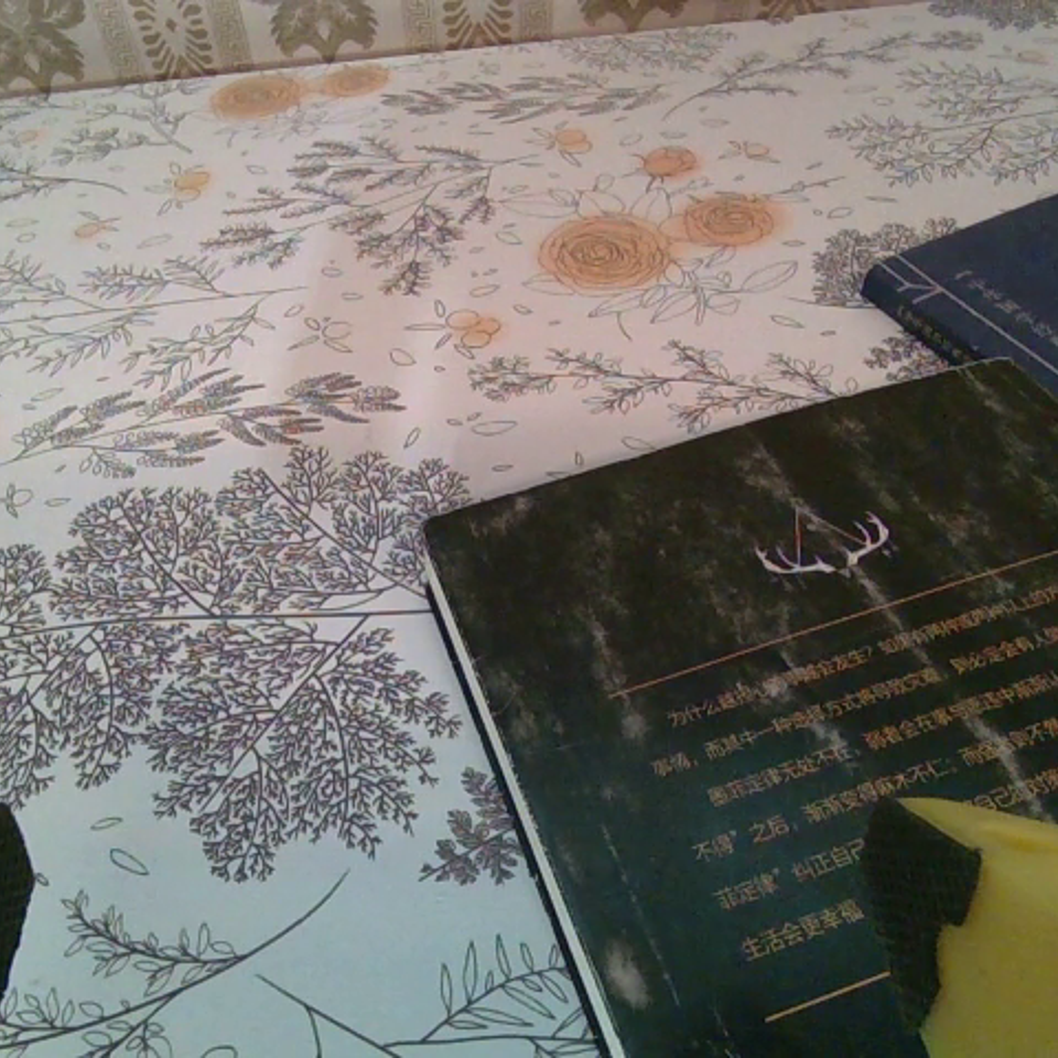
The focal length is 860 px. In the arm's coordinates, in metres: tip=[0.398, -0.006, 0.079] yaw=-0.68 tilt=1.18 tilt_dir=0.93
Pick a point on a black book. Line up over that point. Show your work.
Black book: pixel (772, 706)
Where the gripper would land: (477, 988)
Gap right in the picture ≈ 0.054 m
Gap up in the picture ≈ 0.038 m
Picture right, in the arm's axes = (cos(yaw), sin(yaw)) = (cos(-0.68), sin(-0.68)) = (0.778, -0.629)
Picture up, in the arm's axes = (-sin(yaw), cos(yaw)) = (0.629, 0.778)
Move = gap right × picture right + gap up × picture up = 0.054 × (0.778, -0.629) + 0.038 × (0.629, 0.778) = (0.066, -0.004) m
New position = tip + move = (0.398, -0.006) + (0.066, -0.004) = (0.464, -0.010) m
Distance to move = √(0.066² + (-0.004)²) = 0.066 m
Lined up before moving (within 0.02 m)? 0.066 ≥ 0.02, so no
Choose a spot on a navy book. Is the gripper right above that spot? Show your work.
Navy book: pixel (1026, 298)
Where the gripper would land: (477, 988)
Gap right in the picture ≈ 0.148 m
Gap up in the picture ≈ 0.151 m
Picture right, in the arm's axes = (cos(yaw), sin(yaw)) = (cos(-0.68), sin(-0.68)) = (0.778, -0.629)
Picture up, in the arm's axes = (-sin(yaw), cos(yaw)) = (0.629, 0.778)
Move = gap right × picture right + gap up × picture up = 0.148 × (0.778, -0.629) + 0.151 × (0.629, 0.778) = (0.210, 0.024) m
New position = tip + move = (0.398, -0.006) + (0.210, 0.024) = (0.608, 0.018) m
Distance to move = √(0.210² + 0.024²) = 0.211 m
Lined up (within 0.02 m)? 0.211 ≥ 0.02, so no
